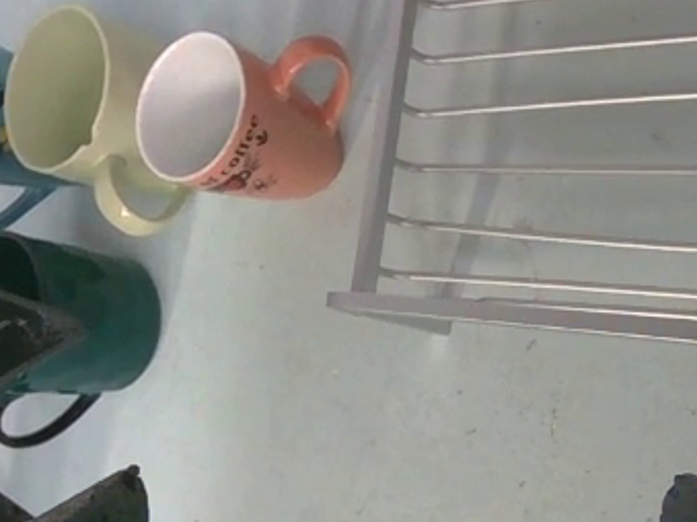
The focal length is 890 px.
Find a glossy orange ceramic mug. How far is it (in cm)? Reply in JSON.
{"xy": [239, 140], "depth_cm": 39.0}
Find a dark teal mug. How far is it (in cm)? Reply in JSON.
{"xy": [75, 280], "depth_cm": 48.4}
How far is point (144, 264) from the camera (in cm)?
54.3
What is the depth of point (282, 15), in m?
0.491
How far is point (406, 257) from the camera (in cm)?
44.0
